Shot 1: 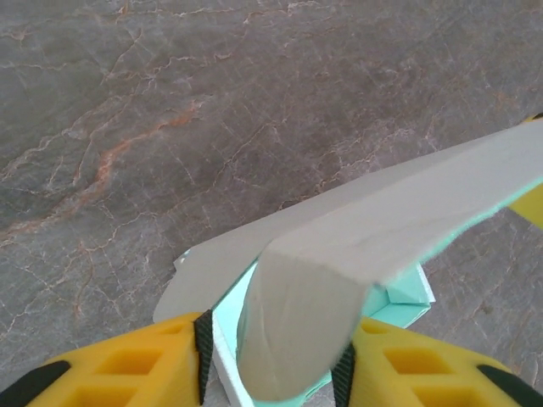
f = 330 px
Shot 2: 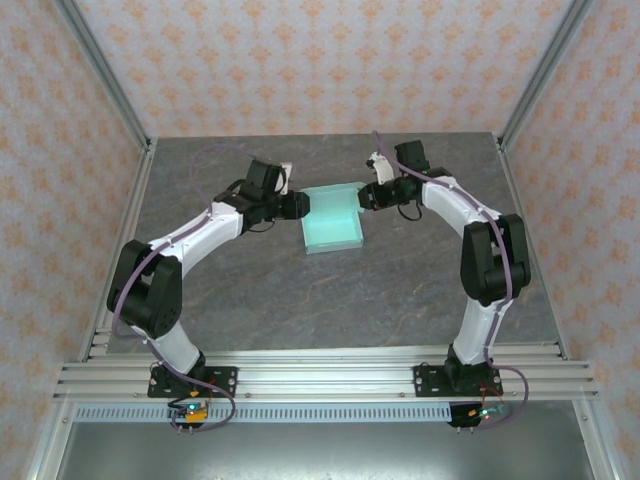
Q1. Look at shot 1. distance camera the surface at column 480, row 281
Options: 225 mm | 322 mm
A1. 322 mm

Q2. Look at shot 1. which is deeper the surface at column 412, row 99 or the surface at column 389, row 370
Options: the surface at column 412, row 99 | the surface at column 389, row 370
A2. the surface at column 412, row 99

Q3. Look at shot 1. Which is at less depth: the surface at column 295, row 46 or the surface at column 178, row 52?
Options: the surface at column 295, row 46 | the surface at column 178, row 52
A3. the surface at column 178, row 52

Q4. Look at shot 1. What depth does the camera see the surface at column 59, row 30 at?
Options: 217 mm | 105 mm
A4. 217 mm

